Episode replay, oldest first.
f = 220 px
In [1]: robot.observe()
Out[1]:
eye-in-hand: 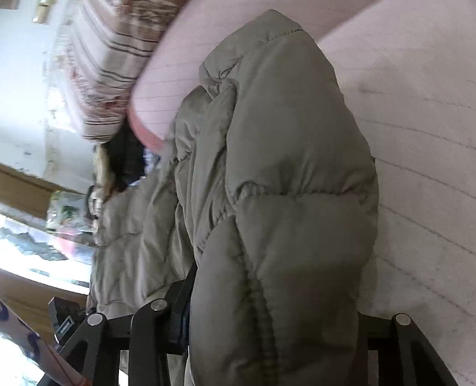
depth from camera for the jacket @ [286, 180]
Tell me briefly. Looks like 7.7 centimetres.
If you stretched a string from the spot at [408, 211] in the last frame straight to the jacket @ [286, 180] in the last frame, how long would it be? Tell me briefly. About 9.9 centimetres apart.
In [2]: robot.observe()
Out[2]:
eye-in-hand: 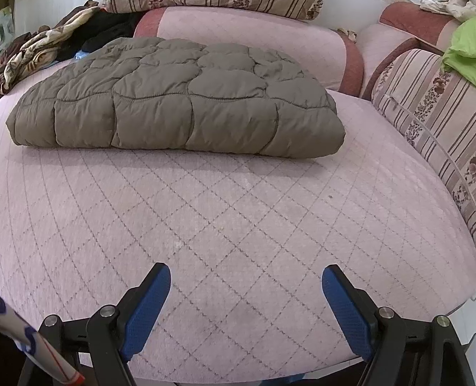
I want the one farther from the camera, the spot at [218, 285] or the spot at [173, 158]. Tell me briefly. Looks like the spot at [173, 158].
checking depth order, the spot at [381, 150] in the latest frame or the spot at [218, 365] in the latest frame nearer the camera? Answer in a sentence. It looks like the spot at [218, 365] in the latest frame is nearer.
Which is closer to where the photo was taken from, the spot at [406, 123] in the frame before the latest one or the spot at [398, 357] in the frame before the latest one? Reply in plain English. The spot at [398, 357] in the frame before the latest one, it seems.
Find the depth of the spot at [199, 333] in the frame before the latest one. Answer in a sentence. It's roughly 6.4 centimetres from the lens.
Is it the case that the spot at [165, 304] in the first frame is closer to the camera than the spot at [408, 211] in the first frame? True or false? True.
